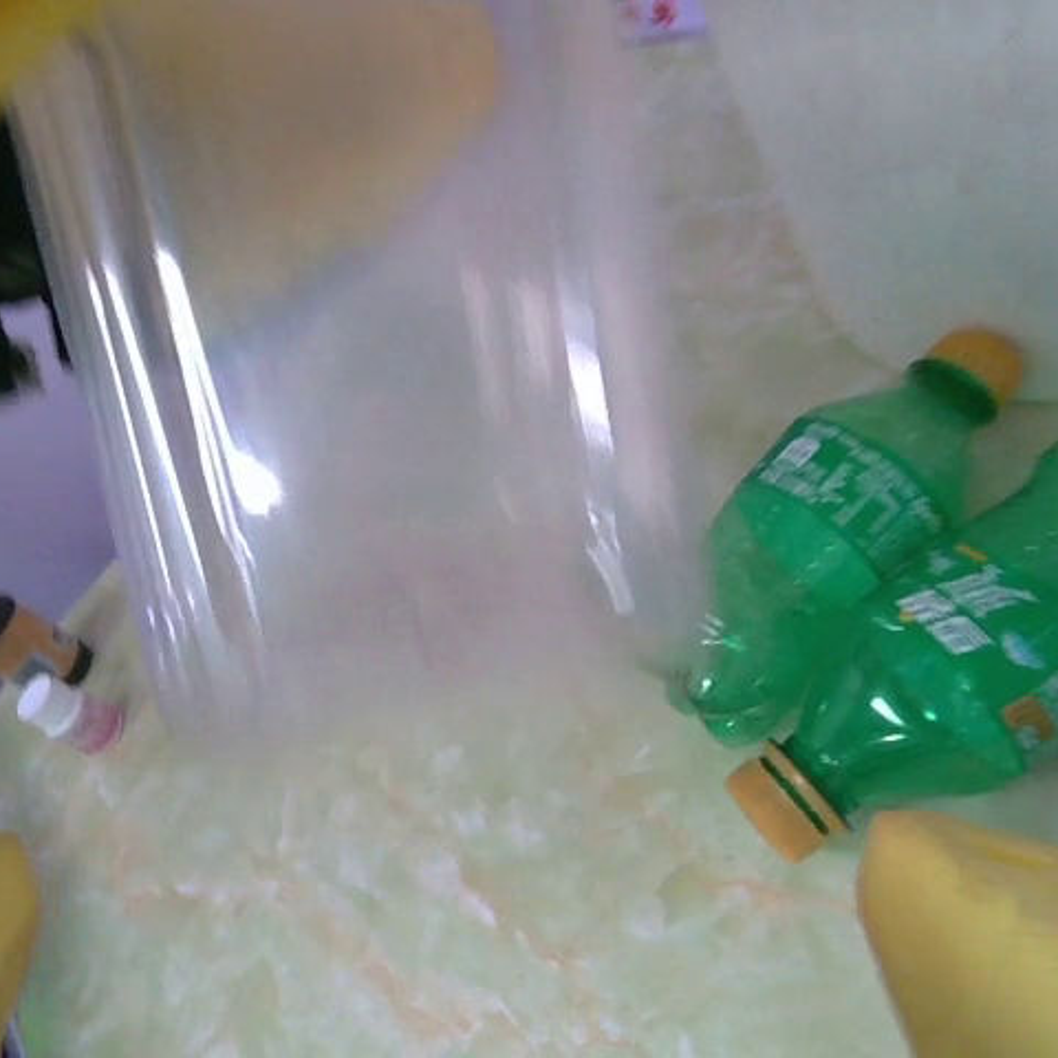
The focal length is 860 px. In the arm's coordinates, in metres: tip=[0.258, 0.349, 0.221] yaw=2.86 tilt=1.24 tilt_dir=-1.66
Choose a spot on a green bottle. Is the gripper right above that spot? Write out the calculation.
Green bottle: pixel (821, 552)
Spot straight below the gripper: below the picture
Offset right in the picture ~ 0.049 m
Offset up in the picture ~ 0.138 m
Picture right, in the arm's axes = (cos(yaw), sin(yaw)) = (cos(2.86), sin(2.86)) = (-0.961, 0.278)
Picture up, in the arm's axes = (-sin(yaw), cos(yaw)) = (-0.278, -0.961)
Move = offset right * picture right + offset up * picture up = 0.049 * (-0.961, 0.278) + 0.138 * (-0.278, -0.961) = (-0.085, -0.119) m
New position = tip + move = (0.258, 0.349) + (-0.085, -0.119) = (0.173, 0.230) m
Distance to move = sqrt((-0.085)**2 + (-0.119)**2) = 0.146 m
Lined up (within 0.02 m)? 0.146 >= 0.02, so no
